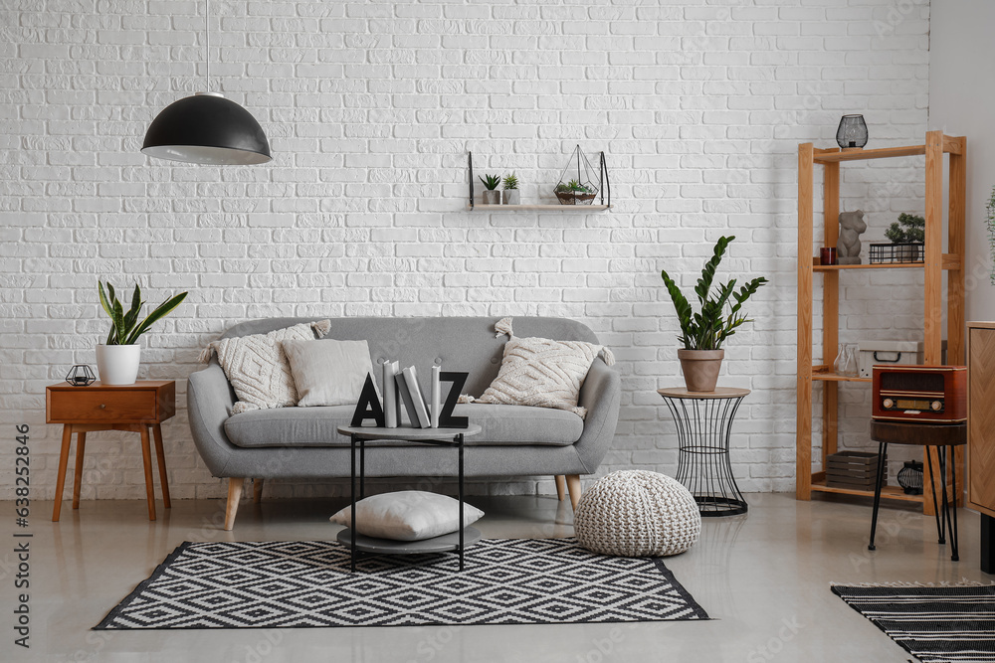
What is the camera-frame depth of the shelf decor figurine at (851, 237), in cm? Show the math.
Edges: (853, 211), (849, 264)
Physical span across the line of sight ~ 28.0 cm
Apparent span = sqrt((853 - 849)**2 + (264 - 211)**2) = 53 px
Focal length ~ 860 px
Distance from the camera = focal length * physical span / apparent span = 860 * 28.0 / 53 = 454.3 cm
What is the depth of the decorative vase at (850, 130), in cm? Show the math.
Edges: (851, 114), (851, 149)
Physical span across the line of sight ~ 18.0 cm
Apparent span = 149 - 114 = 35 px
Distance from the camera = focal length * physical span / apparent span = 860 * 18.0 / 35 = 442.3 cm
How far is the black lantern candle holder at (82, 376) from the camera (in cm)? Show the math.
Edges: (65, 377), (96, 377)
Physical span across the line of sight ~ 14.7 cm
Apparent span = 96 - 65 = 31 px
Distance from the camera = focal length * physical span / apparent span = 860 * 14.7 / 31 = 407.8 cm
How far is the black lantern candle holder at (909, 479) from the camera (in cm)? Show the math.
Edges: (911, 460), (911, 495)
Physical span across the line of sight ~ 17.5 cm
Apparent span = 495 - 460 = 35 px
Distance from the camera = focal length * physical span / apparent span = 860 * 17.5 / 35 = 430.0 cm
